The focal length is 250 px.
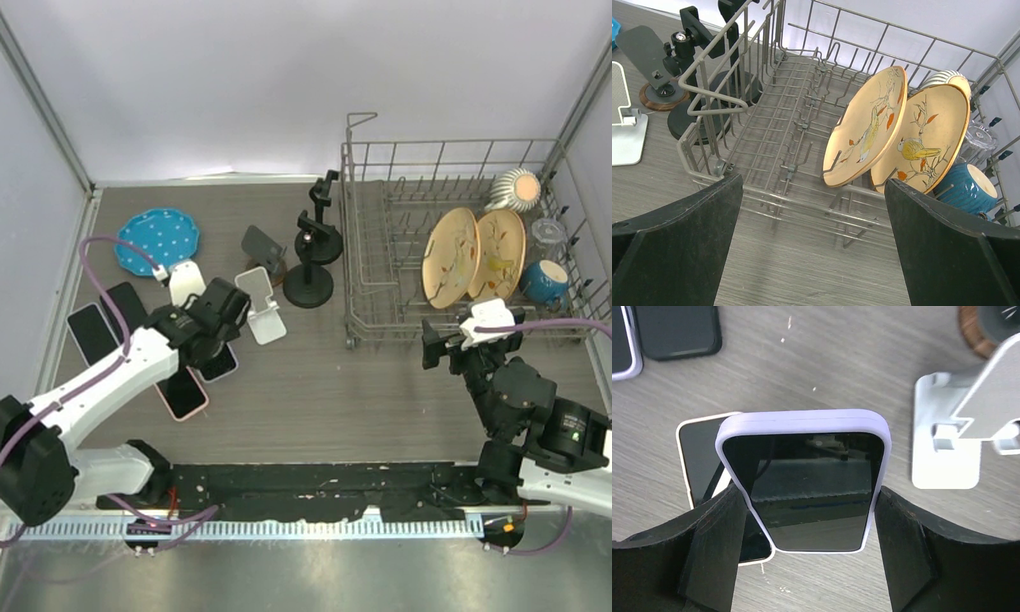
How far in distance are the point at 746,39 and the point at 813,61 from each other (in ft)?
1.126

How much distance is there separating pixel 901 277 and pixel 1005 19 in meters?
0.601

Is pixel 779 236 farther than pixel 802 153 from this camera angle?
No

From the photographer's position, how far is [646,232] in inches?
2.66

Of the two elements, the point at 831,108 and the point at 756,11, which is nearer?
the point at 831,108

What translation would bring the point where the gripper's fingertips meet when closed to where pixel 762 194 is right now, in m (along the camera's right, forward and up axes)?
(-0.055, 0.114, -0.026)

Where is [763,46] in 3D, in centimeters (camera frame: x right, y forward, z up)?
(-10.2, 48.0, 20.6)

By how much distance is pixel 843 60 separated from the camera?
2.249 feet

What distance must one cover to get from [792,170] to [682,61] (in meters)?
0.228

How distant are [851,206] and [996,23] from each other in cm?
54.2

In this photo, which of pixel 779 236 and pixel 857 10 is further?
pixel 857 10

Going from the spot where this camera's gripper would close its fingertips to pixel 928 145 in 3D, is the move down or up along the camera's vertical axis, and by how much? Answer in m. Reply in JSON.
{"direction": "up", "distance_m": 0.029}

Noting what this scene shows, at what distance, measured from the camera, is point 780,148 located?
0.441m

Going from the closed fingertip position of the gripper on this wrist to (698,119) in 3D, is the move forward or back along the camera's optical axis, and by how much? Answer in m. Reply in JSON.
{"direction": "forward", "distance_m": 0.143}

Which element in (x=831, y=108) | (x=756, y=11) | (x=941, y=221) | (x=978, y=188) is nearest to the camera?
(x=941, y=221)

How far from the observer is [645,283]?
6.9 cm

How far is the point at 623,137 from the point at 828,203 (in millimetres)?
366

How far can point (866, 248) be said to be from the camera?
15.79 inches

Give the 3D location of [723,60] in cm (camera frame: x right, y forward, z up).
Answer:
(-11.1, 29.5, 11.0)

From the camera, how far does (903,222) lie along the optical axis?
0.117 metres

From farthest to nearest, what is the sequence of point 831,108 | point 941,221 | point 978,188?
point 831,108 → point 978,188 → point 941,221

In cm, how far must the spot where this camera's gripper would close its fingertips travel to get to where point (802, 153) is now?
33.7

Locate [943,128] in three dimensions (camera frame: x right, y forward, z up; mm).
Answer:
(182, 356, 35)

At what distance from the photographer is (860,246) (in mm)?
401

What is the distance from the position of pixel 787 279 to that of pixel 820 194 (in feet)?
0.484

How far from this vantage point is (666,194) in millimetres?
386

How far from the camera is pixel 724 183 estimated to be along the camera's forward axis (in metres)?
0.126
